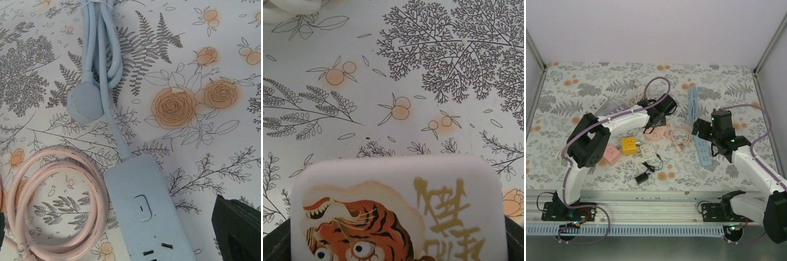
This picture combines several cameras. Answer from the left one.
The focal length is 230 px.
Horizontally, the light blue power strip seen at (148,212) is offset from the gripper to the right.
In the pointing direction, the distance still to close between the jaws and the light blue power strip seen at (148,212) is 5.9 centimeters.
